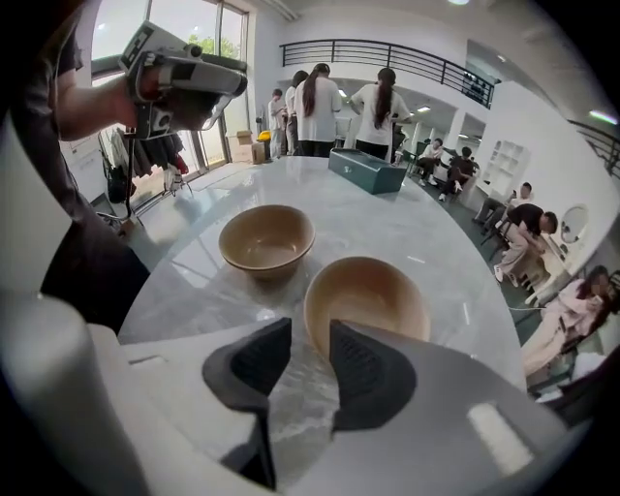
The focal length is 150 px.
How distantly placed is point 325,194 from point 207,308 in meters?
0.36

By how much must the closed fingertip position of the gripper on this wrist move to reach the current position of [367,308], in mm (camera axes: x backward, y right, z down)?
(-56, 77, 23)

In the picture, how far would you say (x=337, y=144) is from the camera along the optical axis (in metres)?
1.78

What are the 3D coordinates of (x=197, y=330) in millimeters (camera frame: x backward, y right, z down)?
(-130, -132, 99)

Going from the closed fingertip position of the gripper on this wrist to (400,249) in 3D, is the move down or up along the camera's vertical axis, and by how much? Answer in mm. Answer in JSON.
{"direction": "up", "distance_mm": 47}

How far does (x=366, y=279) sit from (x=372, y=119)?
6.082 ft

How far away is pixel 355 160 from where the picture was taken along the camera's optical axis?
0.43 m

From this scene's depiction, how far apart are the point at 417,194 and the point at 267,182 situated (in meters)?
0.54

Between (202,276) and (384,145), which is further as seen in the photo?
(384,145)

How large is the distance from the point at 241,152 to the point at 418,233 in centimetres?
402.2

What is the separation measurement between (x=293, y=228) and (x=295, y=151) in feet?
7.26

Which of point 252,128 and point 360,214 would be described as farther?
point 252,128

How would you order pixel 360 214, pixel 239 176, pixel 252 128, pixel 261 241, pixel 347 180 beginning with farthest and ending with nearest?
pixel 252 128, pixel 239 176, pixel 347 180, pixel 360 214, pixel 261 241

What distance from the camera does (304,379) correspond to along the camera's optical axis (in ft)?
0.37

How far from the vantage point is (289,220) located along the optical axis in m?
0.23

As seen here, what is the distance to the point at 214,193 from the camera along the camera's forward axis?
2017 mm

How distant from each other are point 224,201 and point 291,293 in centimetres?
30.8

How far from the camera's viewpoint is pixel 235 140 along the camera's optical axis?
281.4 cm

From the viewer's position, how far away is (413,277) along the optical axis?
207mm

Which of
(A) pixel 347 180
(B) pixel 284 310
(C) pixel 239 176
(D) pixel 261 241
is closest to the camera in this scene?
(B) pixel 284 310

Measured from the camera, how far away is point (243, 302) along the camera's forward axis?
0.540ft

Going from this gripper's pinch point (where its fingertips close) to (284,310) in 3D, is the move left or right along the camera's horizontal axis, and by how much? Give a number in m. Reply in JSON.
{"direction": "left", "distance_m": 0.024}

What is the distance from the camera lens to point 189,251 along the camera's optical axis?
0.21 m

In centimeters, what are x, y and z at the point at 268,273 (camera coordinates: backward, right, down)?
(-16.8, -4.9, 3.3)

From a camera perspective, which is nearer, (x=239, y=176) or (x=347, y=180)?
(x=347, y=180)

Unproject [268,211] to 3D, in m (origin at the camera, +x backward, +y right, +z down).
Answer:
(-0.227, -0.067, -0.056)

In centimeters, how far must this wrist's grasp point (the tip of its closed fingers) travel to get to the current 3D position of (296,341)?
5.9
